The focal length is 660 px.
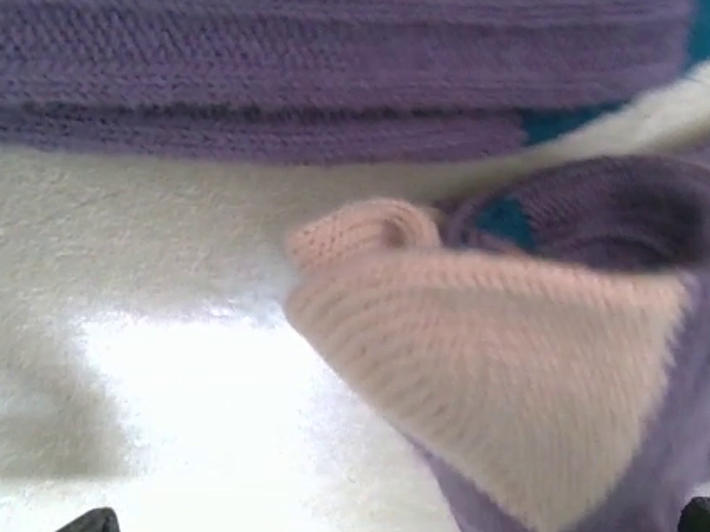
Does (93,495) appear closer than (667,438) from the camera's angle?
No

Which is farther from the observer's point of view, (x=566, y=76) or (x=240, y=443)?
(x=240, y=443)

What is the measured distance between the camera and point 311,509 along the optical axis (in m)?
0.12

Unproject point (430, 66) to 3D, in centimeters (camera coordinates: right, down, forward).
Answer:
(0.9, -2.4, 8.0)

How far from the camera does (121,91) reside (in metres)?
0.07

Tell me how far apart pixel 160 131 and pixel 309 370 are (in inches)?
1.89

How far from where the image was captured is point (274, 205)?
0.325ft

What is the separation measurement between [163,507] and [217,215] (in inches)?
2.13

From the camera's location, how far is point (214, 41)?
76 millimetres

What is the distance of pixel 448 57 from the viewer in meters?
0.08

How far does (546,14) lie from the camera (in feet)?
0.26

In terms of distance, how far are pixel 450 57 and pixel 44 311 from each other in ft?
0.21

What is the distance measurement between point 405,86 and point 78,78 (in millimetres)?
37

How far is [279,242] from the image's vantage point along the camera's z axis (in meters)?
0.10

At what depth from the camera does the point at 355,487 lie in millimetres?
125

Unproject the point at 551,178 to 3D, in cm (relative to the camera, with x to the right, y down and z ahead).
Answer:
(3.1, -1.4, 10.2)

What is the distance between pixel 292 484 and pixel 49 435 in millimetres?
43

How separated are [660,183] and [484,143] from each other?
3.1cm

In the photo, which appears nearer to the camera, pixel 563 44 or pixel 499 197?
pixel 563 44

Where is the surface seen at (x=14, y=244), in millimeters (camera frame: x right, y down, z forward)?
(-46, -3, 90)

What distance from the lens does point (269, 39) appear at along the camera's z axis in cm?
7.7
